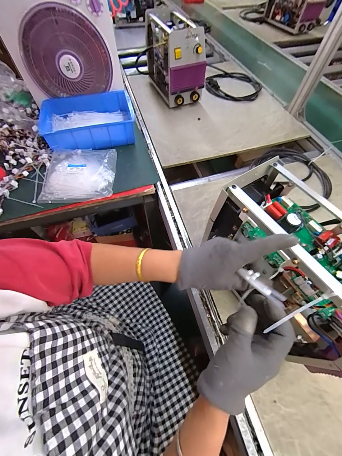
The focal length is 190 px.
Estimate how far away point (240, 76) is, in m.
0.93
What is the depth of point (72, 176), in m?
0.58
